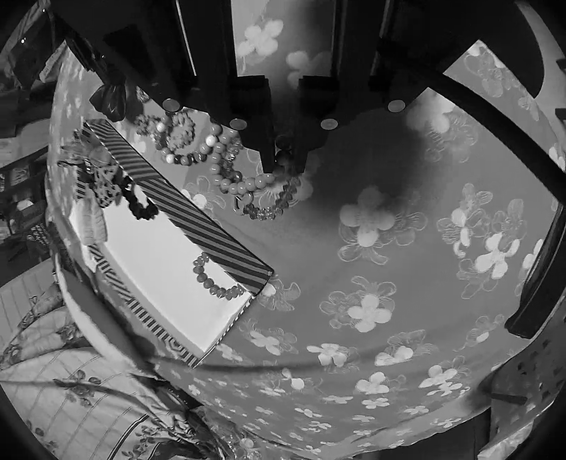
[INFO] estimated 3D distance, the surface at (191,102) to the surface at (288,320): 19.7 cm.
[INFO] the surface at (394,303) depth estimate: 15.6 cm.
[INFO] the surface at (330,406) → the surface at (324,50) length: 42.4 cm.
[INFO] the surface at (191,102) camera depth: 6.9 cm.
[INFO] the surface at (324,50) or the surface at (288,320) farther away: The surface at (288,320).
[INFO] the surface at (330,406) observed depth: 23.9 cm.
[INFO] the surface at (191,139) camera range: 17.1 cm.
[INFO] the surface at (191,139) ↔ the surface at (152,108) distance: 7.8 cm.
